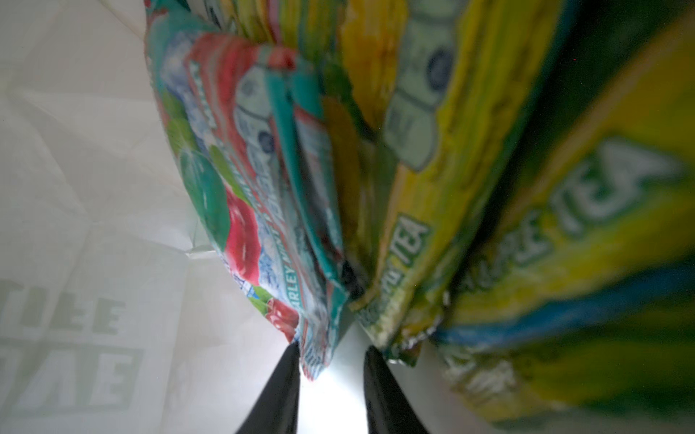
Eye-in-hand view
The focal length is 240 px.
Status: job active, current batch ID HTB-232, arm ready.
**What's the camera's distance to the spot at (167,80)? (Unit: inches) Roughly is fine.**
~3 inches

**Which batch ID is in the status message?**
HTB-232

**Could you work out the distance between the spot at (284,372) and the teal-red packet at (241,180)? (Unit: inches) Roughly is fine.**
~2 inches

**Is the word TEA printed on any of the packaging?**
Yes, TEA is printed on the packaging.

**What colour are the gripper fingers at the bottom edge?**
The gripper fingers are black.

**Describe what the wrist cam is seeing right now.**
A close, slightly blurry view of colourful shiny drink packets against a pale, creased surface, with two dark gripper tips at the bottom.

